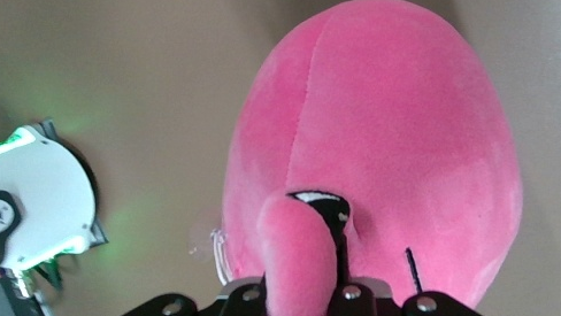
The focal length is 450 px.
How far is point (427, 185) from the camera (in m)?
0.175
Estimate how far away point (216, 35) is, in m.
0.465
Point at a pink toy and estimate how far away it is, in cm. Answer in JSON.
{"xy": [374, 108], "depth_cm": 18.0}
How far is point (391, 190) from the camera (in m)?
0.167
